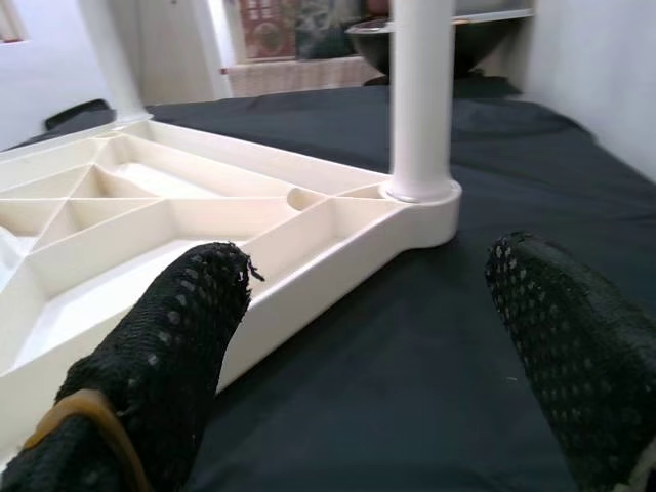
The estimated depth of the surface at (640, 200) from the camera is 30 centimetres.
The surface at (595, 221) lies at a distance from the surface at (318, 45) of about 95 centimetres.
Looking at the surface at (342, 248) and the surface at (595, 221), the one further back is the surface at (595, 221).
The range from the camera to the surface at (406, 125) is 24 centimetres.
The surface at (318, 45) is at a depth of 106 centimetres.
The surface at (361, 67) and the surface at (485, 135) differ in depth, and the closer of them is the surface at (485, 135).
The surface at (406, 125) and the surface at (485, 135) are 26 centimetres apart.
